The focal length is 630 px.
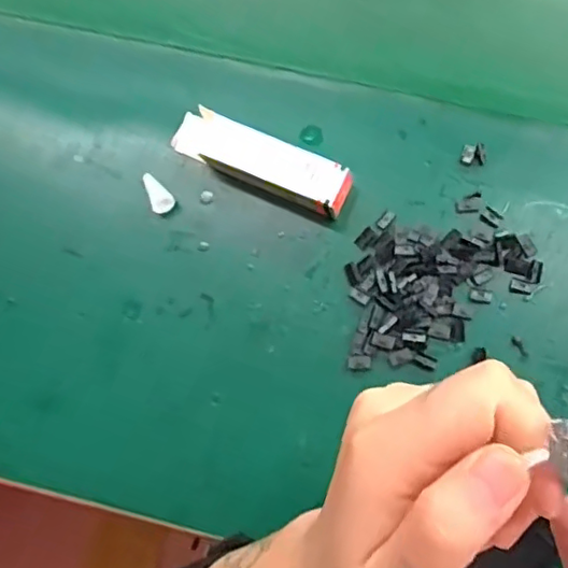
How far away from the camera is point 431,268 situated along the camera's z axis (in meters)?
0.385

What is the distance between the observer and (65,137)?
0.450 metres

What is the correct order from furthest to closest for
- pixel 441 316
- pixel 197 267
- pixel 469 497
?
pixel 197 267 → pixel 441 316 → pixel 469 497

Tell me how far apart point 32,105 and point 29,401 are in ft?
0.658

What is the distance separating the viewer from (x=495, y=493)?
164mm

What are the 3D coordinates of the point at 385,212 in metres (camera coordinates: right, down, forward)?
(0.067, -0.047, 0.398)

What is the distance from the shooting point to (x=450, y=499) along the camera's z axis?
0.546 feet

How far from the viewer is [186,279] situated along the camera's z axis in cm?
42.0

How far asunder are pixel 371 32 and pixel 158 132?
16.9cm

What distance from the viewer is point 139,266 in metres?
0.426

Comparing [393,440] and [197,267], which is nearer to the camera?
[393,440]

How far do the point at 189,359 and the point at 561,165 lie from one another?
0.882 ft

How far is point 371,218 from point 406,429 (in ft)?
0.766

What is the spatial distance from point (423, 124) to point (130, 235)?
207mm

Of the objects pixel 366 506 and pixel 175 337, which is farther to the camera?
pixel 175 337

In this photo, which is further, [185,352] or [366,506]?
[185,352]

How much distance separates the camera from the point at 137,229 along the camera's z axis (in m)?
0.429

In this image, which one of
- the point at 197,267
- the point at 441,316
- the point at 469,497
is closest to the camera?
the point at 469,497

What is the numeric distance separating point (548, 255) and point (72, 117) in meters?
0.334

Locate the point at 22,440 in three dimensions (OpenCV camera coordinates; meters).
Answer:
(-0.153, 0.092, 0.414)

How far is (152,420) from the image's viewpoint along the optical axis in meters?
0.404

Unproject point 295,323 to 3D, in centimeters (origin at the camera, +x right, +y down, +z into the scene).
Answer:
(0.9, 2.4, 40.1)

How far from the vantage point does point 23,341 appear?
16.89 inches
